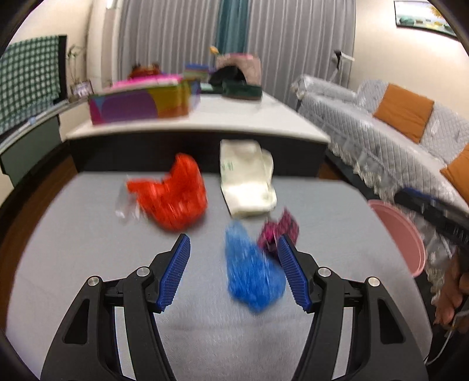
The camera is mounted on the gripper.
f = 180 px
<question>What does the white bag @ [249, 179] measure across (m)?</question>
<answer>0.096</answer>
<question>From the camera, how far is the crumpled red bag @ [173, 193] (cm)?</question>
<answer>21.8</answer>
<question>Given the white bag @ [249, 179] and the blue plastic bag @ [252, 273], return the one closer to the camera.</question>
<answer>blue plastic bag</answer>
